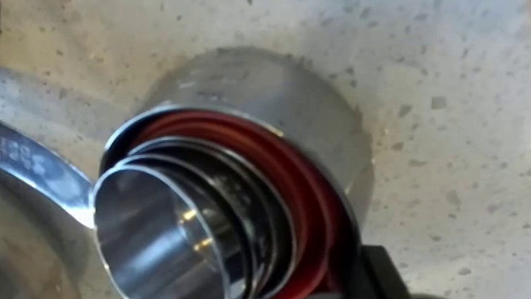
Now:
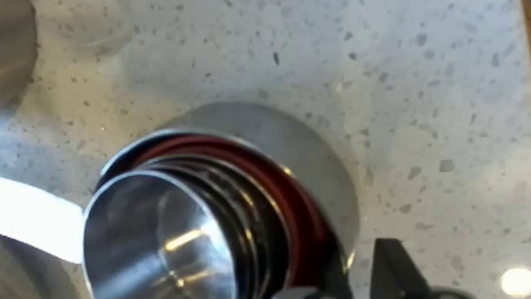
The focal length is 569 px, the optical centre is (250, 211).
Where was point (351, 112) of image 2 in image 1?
[334, 51]
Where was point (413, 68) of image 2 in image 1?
[397, 2]
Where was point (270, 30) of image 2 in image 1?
out of view
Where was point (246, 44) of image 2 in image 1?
out of view
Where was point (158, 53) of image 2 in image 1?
out of view
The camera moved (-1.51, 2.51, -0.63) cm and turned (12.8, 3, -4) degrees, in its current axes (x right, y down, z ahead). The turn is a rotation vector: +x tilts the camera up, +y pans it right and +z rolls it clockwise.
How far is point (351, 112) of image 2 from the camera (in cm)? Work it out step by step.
Match in image 1: (334, 51)
Lens distortion: small
Without the rotation = (334, 51) rotated by (-12.8, -3, 4) degrees = (307, 188)
Parallax in y = 188 - 112 = 76 px
Pixels from centre = 188 - 211 = -23 px
Depth = (focal length · move down - pixels from centre · move ahead) / parallax = (569 · 2.51 - (-23) · (-0.63)) / 76 = (1428.19 - 14.49) / 76 = 1413.7 / 76 = 18.6 cm
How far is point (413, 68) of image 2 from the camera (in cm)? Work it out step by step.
Match in image 1: (397, 2)
Lens distortion: small
Without the rotation = (397, 2) rotated by (-12.8, -3, 4) degrees = (368, 148)
Parallax in y = 148 - 68 = 80 px
Pixels from centre = 148 - 211 = -63 px
Depth = (focal length · move down - pixels from centre · move ahead) / parallax = (569 · 2.51 - (-63) · (-0.63)) / 80 = (1428.19 - 39.69) / 80 = 1388.5 / 80 = 17.4 cm
